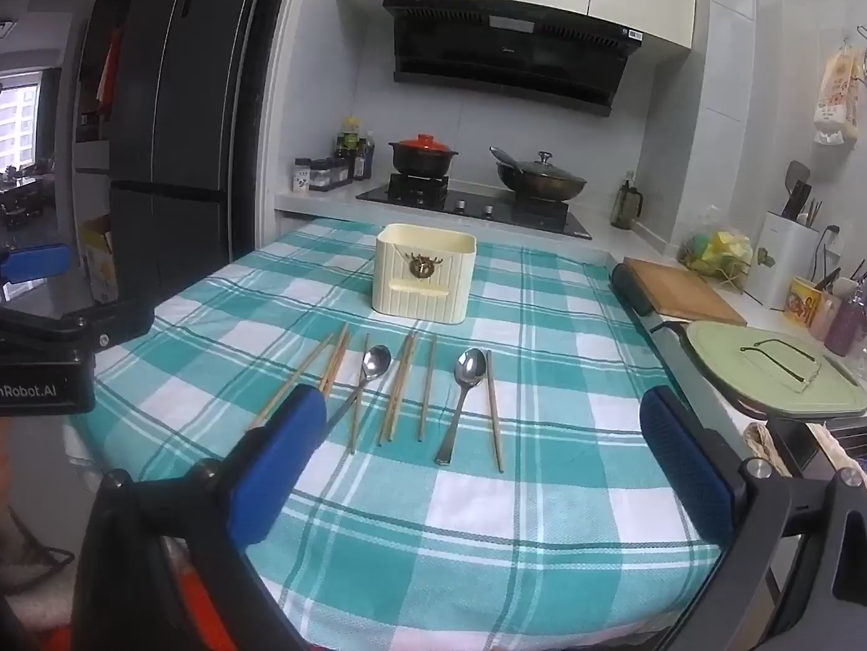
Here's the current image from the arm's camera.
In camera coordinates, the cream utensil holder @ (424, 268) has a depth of 59.0 cm.
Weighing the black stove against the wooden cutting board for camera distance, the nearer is the wooden cutting board.
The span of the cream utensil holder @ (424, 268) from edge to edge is 15.5 cm.
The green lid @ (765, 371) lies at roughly 45.2 cm from the camera.
